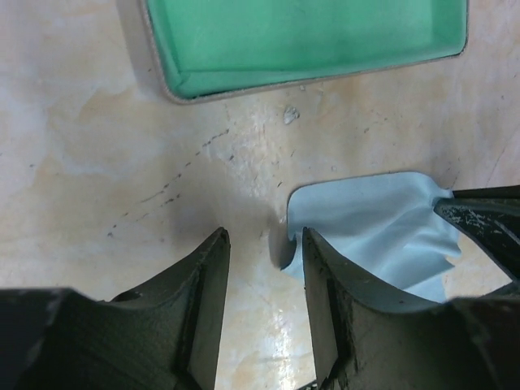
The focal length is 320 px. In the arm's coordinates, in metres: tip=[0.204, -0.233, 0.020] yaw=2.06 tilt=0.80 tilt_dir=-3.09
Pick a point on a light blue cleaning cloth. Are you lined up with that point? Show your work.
Light blue cleaning cloth: at (378, 219)
Going straight down, the gripper lands at: (257, 230)
Offset right in the picture ~ 0.076 m
Offset up in the picture ~ -0.002 m
Picture right, in the arm's axes = (cos(yaw), sin(yaw)) = (cos(2.06), sin(2.06)) = (-0.470, 0.883)
Picture up, in the arm's axes = (-sin(yaw), cos(yaw)) = (-0.883, -0.470)
Move = offset right * picture right + offset up * picture up = 0.076 * (-0.470, 0.883) + (-0.002) * (-0.883, -0.470) = (-0.034, 0.068) m
Target = tip + move = (0.204, -0.233) + (-0.034, 0.068) = (0.170, -0.165) m
Distance to move = sqrt((-0.034)**2 + 0.068**2) = 0.076 m
Lined up (within 0.02 m)? 0.076 >= 0.02, so no
